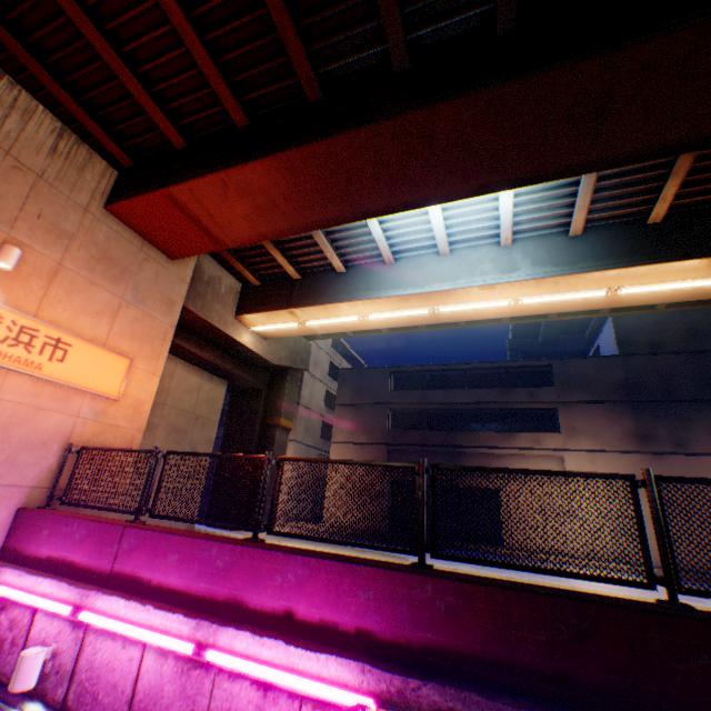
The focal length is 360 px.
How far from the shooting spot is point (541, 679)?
3.34 m

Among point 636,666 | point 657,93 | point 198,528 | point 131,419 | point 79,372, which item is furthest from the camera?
point 198,528

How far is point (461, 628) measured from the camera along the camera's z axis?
3.70 meters

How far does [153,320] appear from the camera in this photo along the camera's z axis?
9.77 metres

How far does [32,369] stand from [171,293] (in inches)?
159

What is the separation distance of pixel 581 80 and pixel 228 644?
29.7 feet

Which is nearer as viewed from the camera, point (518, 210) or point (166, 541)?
point (166, 541)

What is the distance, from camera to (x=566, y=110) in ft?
18.6

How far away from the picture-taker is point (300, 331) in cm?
1427

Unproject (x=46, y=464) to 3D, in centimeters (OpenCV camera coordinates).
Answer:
(-632, 224, 726)

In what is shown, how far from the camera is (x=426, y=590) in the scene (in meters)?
3.94

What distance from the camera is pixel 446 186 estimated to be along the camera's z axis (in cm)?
721

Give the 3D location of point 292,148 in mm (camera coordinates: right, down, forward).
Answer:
(-1200, -3961, 6797)

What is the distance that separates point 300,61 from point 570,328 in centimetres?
4856

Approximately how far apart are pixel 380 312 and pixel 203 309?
598 centimetres

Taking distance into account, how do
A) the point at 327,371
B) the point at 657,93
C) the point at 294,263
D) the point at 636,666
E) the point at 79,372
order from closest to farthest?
the point at 636,666 → the point at 657,93 → the point at 79,372 → the point at 294,263 → the point at 327,371

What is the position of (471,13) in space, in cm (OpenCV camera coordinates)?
(191, -562, 584)

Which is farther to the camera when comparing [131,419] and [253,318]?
[253,318]

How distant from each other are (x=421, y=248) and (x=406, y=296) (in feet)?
5.56

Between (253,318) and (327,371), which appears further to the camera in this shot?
(327,371)

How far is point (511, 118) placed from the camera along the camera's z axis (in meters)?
5.86

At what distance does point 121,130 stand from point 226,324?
6244 mm

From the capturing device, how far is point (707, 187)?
837 centimetres
